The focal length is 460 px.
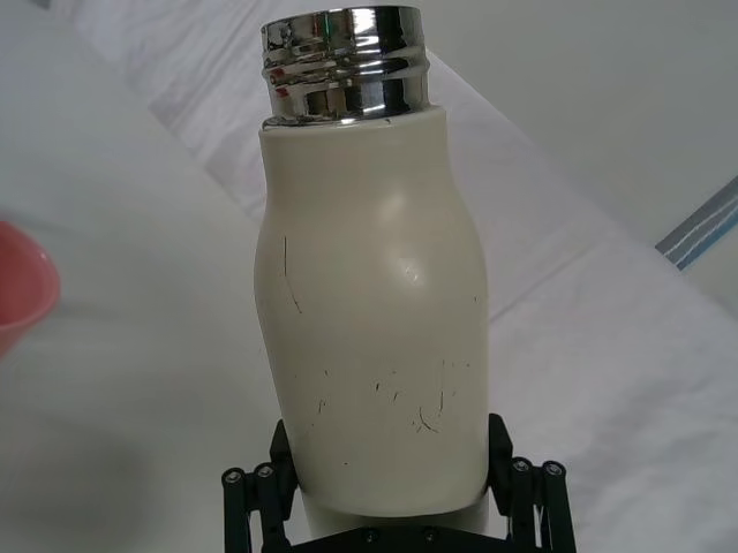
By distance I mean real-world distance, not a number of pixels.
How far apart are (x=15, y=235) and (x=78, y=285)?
0.141m

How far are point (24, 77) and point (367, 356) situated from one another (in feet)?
1.844

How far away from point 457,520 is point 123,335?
24.7 centimetres

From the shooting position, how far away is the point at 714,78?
63.4 cm

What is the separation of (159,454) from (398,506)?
0.553ft

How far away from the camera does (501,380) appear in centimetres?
55.8

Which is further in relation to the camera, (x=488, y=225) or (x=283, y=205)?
(x=488, y=225)

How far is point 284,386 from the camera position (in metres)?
0.139

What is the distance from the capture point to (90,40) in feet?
2.375

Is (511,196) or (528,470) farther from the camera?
(511,196)

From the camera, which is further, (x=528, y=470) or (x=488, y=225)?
(x=488, y=225)

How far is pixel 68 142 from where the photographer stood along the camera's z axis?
0.437 metres

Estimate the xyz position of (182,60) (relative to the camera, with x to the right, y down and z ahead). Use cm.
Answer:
(-28.3, -33.4, 67.2)

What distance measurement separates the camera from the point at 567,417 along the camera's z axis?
21.16 inches

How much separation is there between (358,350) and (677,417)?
1.747 ft

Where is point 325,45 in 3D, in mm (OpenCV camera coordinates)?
(-11, -56, 105)

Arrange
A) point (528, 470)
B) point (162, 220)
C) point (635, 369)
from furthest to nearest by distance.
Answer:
point (635, 369)
point (162, 220)
point (528, 470)

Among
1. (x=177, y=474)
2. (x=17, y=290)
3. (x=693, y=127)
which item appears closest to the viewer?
(x=17, y=290)

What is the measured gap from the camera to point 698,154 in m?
0.657

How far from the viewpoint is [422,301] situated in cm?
11.8

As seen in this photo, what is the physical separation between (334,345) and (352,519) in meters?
0.064

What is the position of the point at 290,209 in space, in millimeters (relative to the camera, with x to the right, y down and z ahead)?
(-21, -19, 117)

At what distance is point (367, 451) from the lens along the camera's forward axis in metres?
0.134
